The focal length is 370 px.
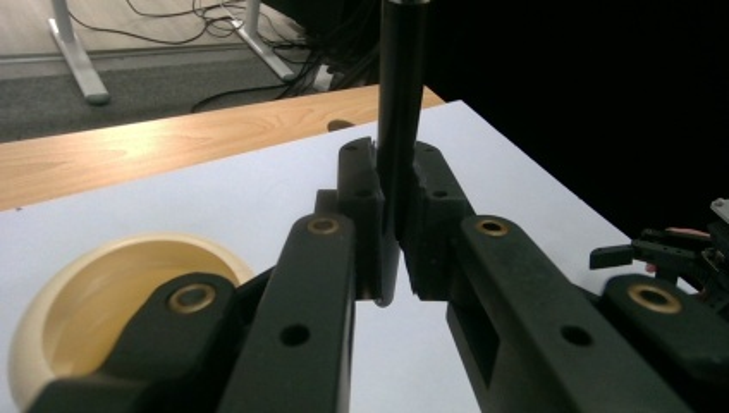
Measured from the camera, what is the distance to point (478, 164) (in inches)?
20.62

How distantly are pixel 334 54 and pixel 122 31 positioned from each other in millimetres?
937

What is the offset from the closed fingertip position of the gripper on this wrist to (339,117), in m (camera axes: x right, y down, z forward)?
(-0.040, -0.121, 0.420)

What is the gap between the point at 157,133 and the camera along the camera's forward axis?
39.6cm

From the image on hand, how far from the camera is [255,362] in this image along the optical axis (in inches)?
1.93

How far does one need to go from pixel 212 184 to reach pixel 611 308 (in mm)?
341

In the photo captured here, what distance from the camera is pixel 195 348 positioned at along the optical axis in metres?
0.052

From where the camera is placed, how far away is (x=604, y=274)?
0.448 meters

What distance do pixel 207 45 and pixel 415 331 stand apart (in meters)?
1.796

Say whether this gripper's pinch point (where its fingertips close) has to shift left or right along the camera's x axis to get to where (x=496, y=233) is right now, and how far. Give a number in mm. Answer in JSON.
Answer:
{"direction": "right", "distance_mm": 22}

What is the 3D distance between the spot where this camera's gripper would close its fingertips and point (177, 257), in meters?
0.142

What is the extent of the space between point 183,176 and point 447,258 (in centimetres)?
31.7

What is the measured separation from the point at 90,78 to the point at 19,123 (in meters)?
0.270

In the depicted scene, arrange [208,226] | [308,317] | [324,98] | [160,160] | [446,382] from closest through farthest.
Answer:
[308,317]
[446,382]
[208,226]
[160,160]
[324,98]

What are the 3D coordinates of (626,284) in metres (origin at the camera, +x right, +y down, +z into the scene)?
(0.045, 0.013, 0.064)

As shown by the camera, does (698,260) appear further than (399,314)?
Yes

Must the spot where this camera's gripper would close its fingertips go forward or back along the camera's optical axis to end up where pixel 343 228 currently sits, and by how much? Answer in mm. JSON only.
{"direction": "back", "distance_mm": 29}

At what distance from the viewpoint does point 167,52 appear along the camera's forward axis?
1571 mm

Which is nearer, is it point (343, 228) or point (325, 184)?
point (343, 228)

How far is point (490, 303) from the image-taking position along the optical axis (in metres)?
0.066

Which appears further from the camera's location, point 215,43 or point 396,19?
point 215,43

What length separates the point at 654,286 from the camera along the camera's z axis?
6.4cm

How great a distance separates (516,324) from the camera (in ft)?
0.186

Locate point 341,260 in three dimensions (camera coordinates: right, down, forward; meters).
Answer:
(-0.004, 0.010, 0.069)

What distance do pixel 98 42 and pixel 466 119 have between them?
158.2 centimetres

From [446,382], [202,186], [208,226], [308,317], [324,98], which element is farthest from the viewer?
[324,98]

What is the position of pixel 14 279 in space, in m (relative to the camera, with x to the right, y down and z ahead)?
(-0.228, 0.047, 0.241)
